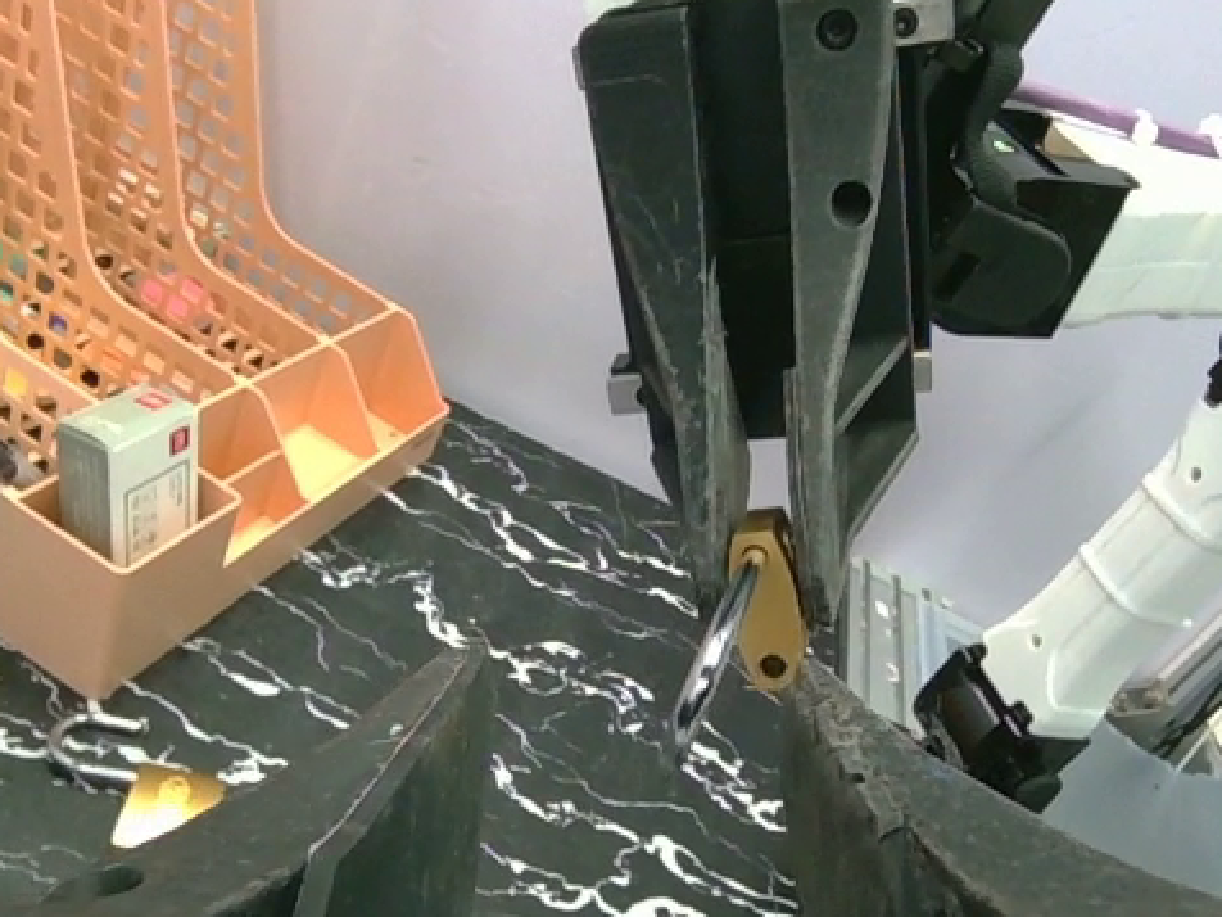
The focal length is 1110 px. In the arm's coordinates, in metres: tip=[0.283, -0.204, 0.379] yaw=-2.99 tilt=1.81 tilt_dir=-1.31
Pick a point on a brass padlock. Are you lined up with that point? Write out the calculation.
Brass padlock: pixel (170, 782)
Spot straight below the gripper: below the image
Gap right in the image: about -0.081 m
Gap up in the image: about 0.234 m
Image right, in the arm's axes = (cos(yaw), sin(yaw)) = (cos(-2.99), sin(-2.99)) = (-0.989, -0.151)
Image up, in the arm's axes = (-sin(yaw), cos(yaw)) = (0.151, -0.989)
Move = gap right * image right + gap up * image up = -0.081 * (-0.989, -0.151) + 0.234 * (0.151, -0.989) = (0.115, -0.219) m
Goal = tip + move = (0.283, -0.204) + (0.115, -0.219) = (0.398, -0.423) m
Distance to move = sqrt(0.115^2 + (-0.219)^2) = 0.247 m
Lined up (within 0.02 m)? 0.247 >= 0.02, so no
